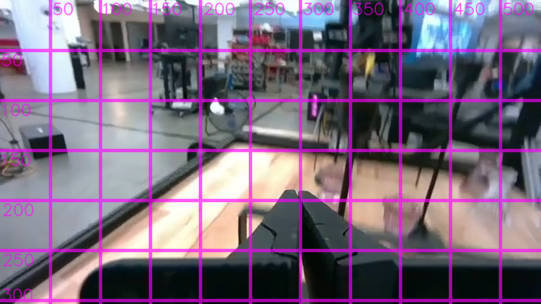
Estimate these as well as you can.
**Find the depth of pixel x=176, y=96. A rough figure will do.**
Its depth is about 3.9 m.

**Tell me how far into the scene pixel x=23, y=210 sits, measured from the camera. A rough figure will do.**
Close to 1.8 m.

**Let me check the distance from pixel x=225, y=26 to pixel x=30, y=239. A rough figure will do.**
Roughly 3.2 m.

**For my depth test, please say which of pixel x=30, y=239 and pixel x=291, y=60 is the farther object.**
The more distant is pixel x=291, y=60.

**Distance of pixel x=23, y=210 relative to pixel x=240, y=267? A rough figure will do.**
I get 2.4 m.

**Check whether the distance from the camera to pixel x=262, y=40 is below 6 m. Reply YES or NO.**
YES

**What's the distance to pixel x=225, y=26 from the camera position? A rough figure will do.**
Approximately 3.7 m.

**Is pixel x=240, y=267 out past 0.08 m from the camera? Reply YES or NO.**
NO

